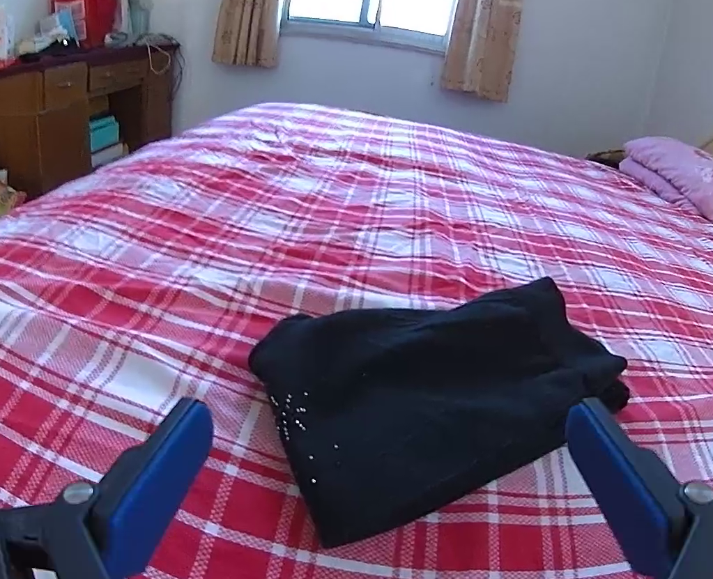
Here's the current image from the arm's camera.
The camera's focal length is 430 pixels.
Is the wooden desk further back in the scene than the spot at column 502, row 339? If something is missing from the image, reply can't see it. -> Yes.
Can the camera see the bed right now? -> Yes.
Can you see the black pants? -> Yes.
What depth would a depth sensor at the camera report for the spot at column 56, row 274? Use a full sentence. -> The spot at column 56, row 274 is at a depth of 33.2 centimeters.
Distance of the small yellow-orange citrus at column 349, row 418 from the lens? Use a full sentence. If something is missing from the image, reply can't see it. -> can't see it
